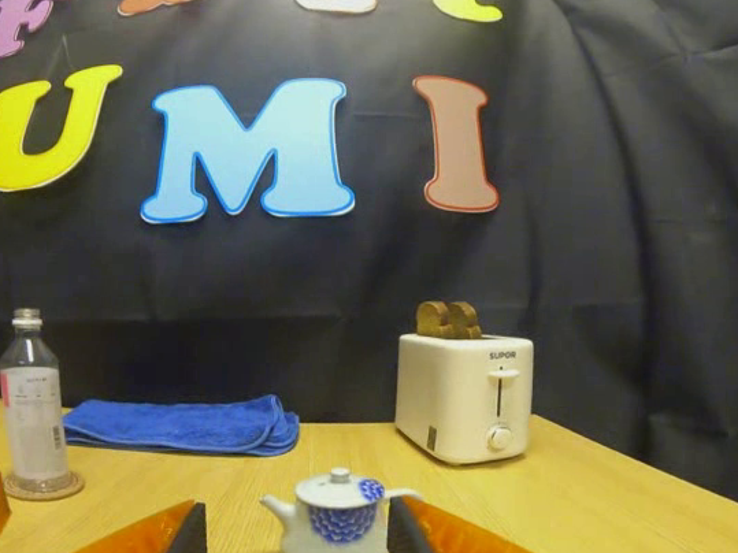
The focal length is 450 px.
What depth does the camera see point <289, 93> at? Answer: I'd estimate 27.1 inches.
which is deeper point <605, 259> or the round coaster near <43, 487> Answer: The more distant is point <605, 259>.
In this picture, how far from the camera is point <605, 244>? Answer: The depth is 27.9 inches.
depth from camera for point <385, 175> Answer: 27.5 inches from the camera.
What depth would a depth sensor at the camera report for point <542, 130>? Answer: The depth is 30.8 inches.
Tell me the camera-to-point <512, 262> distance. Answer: Its depth is about 28.7 inches.
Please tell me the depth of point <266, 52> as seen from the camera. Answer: Close to 27.4 inches.
